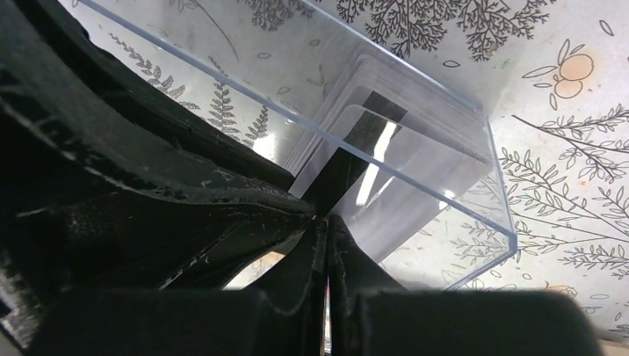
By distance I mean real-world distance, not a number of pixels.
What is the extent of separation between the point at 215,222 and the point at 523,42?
4.46 inches

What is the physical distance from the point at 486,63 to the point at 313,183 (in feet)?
0.243

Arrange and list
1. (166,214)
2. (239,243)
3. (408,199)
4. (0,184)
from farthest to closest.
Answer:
(408,199), (239,243), (166,214), (0,184)

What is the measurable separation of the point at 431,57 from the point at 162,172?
0.103 m

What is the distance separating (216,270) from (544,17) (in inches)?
5.08

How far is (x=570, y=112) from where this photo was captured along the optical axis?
0.134m

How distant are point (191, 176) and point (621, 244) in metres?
0.191

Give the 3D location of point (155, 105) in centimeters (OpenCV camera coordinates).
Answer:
(-3.8, -1.7, 9.1)

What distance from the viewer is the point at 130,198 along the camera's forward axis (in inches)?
2.97

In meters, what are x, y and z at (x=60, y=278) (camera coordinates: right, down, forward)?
(-0.049, 0.019, 0.075)

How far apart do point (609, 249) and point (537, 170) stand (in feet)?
0.203

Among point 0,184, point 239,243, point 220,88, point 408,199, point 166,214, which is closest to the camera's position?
point 0,184

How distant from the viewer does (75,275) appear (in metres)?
0.081

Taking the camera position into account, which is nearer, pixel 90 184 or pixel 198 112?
pixel 90 184

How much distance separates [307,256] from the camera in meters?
0.101

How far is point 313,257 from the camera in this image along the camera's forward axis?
0.100 m

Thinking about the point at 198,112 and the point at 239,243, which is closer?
the point at 239,243

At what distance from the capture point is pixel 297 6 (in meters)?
0.133

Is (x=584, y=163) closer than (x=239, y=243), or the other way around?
(x=239, y=243)

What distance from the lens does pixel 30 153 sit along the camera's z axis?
0.165 ft

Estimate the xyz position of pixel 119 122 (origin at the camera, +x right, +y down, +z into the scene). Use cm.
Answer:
(-3.3, -0.9, 6.6)

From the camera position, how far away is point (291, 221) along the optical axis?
125 millimetres

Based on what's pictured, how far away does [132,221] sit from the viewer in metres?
0.081
